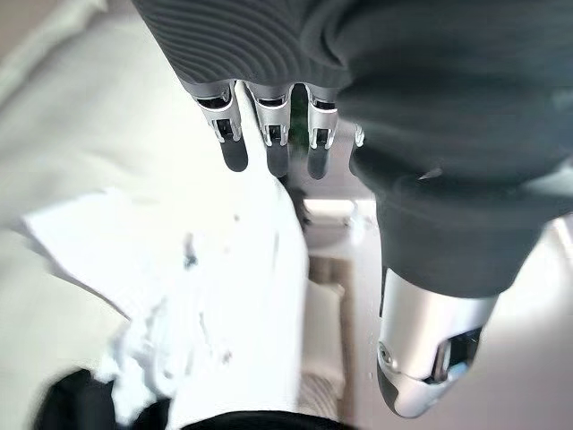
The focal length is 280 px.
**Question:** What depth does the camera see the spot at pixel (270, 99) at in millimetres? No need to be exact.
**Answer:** about 141 millimeters

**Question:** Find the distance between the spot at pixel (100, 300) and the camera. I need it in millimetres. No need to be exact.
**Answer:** about 379 millimeters

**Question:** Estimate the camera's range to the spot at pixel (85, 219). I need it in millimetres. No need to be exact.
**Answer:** about 372 millimeters

